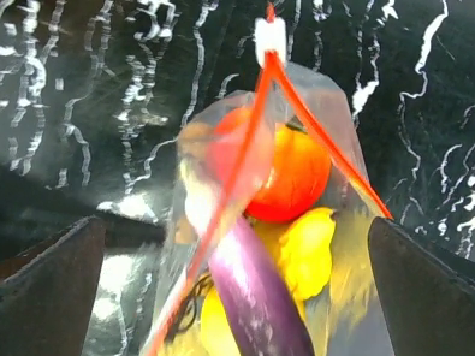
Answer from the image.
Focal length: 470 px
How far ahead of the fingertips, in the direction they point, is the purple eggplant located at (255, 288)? roughly 0.021 meters
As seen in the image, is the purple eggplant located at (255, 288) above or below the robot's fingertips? below
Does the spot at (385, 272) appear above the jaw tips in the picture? no
